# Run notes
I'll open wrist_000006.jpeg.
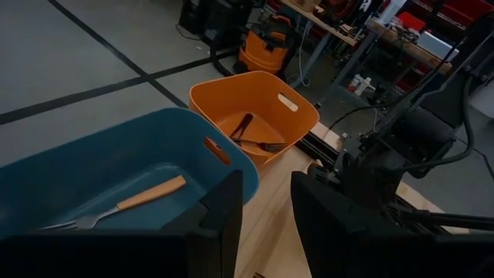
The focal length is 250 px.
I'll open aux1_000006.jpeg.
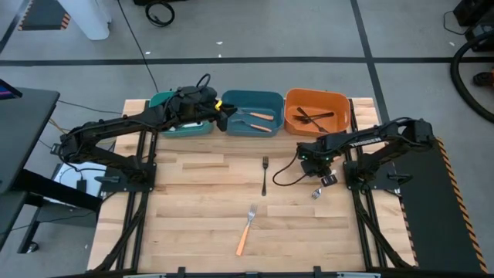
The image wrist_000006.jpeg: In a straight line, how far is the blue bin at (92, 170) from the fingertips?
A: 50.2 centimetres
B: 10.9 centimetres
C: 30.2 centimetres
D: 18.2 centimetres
C
